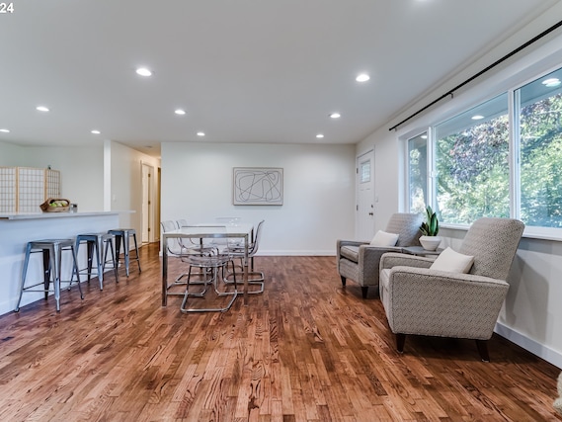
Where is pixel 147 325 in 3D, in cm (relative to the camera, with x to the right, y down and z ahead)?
(-110, 95, 249)

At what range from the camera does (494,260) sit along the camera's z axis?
6.41 ft

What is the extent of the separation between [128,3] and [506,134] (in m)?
2.97

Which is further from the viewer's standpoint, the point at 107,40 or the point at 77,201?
the point at 77,201

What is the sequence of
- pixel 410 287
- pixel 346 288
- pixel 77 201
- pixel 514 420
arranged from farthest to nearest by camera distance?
1. pixel 77 201
2. pixel 346 288
3. pixel 410 287
4. pixel 514 420

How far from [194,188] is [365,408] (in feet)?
17.4

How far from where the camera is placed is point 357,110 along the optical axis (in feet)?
13.2

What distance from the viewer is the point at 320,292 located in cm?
352

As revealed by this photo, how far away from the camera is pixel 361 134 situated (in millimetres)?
5416

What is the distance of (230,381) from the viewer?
1.68 m

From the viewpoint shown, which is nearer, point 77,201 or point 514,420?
point 514,420

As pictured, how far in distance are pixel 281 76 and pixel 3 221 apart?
2922 millimetres

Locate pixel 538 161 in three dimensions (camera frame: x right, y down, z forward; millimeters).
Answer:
(1847, -354, 2122)

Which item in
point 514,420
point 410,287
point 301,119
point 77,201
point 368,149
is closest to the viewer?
point 514,420

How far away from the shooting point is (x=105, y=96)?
11.7 feet

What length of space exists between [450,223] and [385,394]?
217 centimetres

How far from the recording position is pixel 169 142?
6.04 metres

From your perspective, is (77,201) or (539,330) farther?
(77,201)

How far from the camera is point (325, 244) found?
6251 millimetres

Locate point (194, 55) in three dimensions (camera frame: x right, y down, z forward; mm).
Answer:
(-749, -1340, 2597)

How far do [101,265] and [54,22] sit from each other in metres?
2.72

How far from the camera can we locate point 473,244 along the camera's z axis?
2.19 m

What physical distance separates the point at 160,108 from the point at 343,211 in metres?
3.92
